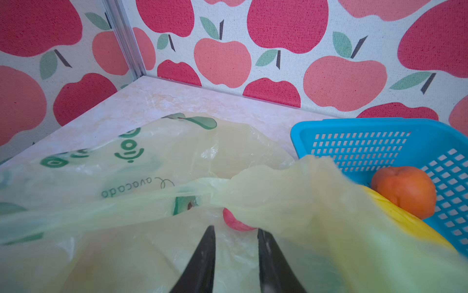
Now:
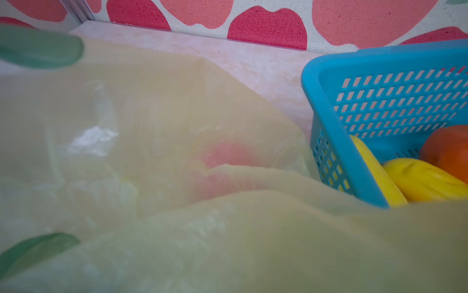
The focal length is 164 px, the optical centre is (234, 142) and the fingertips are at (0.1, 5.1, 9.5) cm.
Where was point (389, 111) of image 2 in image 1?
[348, 155]
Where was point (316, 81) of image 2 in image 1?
[297, 135]
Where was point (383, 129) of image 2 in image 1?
[347, 166]
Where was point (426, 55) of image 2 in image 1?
[367, 125]
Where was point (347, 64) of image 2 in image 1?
[316, 127]
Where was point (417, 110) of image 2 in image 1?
[366, 155]
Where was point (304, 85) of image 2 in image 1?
[291, 137]
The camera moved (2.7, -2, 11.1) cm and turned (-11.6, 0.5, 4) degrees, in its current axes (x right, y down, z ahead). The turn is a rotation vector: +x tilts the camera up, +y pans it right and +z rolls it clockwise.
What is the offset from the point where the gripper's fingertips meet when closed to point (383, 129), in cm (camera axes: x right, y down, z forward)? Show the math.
Same point in image 1: (347, 166)
Lens distortion: small
Without the rotation = (347, 166) rotated by (11.6, -0.5, -4) degrees = (345, 125)
Disparity in x = 345 - 383 = -38 px
Pixels from centre = 345 - 234 = 111 px
Depth = (focal length · move right - pixels from centre · move ahead) / disparity = (164 · 2.7 - 111 · 11.1) / (-38) = (442.8 - 1232.1) / (-38) = -789.3 / (-38) = 20.8 cm
Right of the camera ≈ 19.0 cm
Down from the camera ≈ -1.5 cm
Offset = (right, down, depth) - fingertips = (19.0, -1.5, 20.8) - (0.1, 5.1, 9.5) = (18.9, -6.6, 11.3) cm
Would the fingertips close on that exact spot? no
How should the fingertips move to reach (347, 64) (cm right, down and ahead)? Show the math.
Same point in image 1: (316, 127)
Lens distortion: small
Without the rotation = (316, 127) rotated by (11.6, -0.5, -4) degrees = (315, 87)
Disparity in x = 315 - 347 = -32 px
Pixels from centre = 315 - 234 = 81 px
Depth = (focal length · move right - pixels from centre · move ahead) / disparity = (164 · 2.7 - 81 · 11.1) / (-32) = (442.8 - 899.1) / (-32) = -456.3 / (-32) = 14.3 cm
Right of the camera ≈ 9.9 cm
Down from the camera ≈ -6.3 cm
Offset = (right, down, depth) - fingertips = (9.9, -6.3, 14.3) - (0.1, 5.1, 9.5) = (9.8, -11.4, 4.8) cm
Would the fingertips close on that exact spot? no
